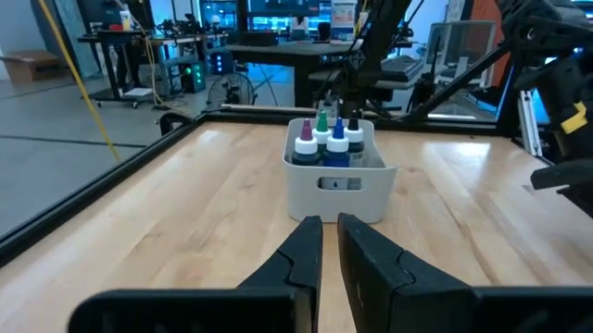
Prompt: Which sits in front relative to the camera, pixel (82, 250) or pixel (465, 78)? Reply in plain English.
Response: pixel (82, 250)

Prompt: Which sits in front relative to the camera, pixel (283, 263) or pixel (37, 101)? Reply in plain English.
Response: pixel (283, 263)

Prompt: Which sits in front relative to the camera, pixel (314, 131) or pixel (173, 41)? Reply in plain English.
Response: pixel (314, 131)

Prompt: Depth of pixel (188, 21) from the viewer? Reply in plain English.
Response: The depth is 4.229 m.

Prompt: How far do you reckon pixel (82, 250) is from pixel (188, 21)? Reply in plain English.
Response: Close to 4.662 m.

